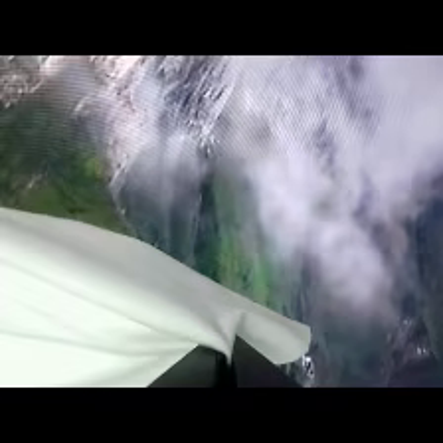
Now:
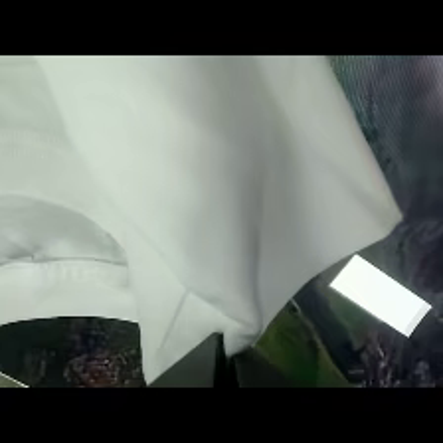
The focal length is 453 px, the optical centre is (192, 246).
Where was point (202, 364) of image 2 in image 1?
on the gripper
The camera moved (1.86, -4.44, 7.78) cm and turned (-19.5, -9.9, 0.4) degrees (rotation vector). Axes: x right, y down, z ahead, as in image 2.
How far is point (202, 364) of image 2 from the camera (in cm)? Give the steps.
Match in image 1: it moves with the camera, so can't triangulate
Depth by eye ≈ 12.9 cm
